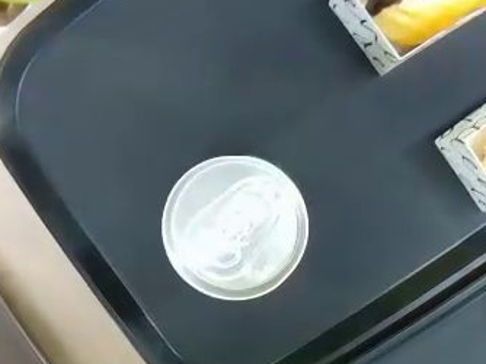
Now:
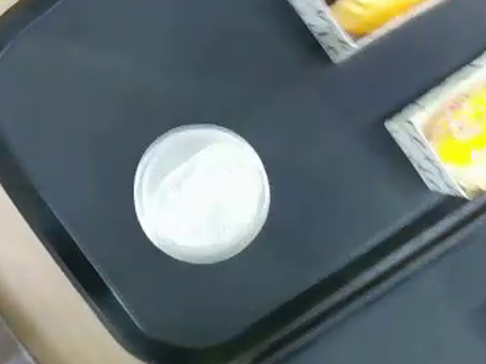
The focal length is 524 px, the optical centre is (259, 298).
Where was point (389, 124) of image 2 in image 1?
[438, 141]
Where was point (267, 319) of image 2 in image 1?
[306, 347]
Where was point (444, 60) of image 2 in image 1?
out of view
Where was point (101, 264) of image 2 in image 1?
[133, 287]
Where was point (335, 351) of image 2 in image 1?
out of view
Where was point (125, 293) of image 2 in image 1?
[159, 317]
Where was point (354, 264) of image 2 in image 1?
[399, 290]
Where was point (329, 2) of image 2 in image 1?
[373, 10]
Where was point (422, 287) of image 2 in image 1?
[470, 315]
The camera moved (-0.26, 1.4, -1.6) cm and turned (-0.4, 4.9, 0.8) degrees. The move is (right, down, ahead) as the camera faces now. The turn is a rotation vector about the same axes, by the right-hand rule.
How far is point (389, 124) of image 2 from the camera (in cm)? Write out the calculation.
Match in image 1: (438, 141)
Lens distortion: too large to triangulate
Depth by eye ≈ 29.5 cm
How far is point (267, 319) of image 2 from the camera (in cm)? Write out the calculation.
Match in image 1: (306, 347)
Lens distortion: small
With the camera's turn undone = (306, 347) rotated by (0.4, -4.9, -0.8) degrees = (262, 343)
Shift in y = 343 - 319 = 24 px
Pixels from centre = 343 - 298 = 45 px
Depth = (focal length · move down - pixels from centre · move ahead) / shift = (524 · 1.4 - 45 · (-1.6)) / 24 = (733.6 - (-72)) / 24 = 805.6 / 24 = 33.6 cm
